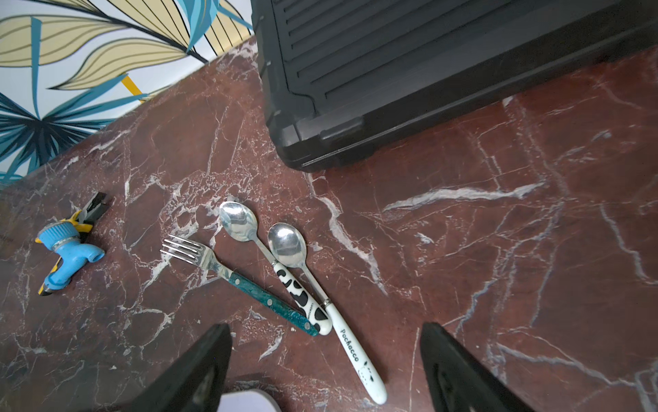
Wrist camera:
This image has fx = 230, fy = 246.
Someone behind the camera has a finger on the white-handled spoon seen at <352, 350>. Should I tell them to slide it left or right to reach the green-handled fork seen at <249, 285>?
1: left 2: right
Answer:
1
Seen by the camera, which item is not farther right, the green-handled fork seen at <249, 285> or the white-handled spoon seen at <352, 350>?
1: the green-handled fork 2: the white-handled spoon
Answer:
1
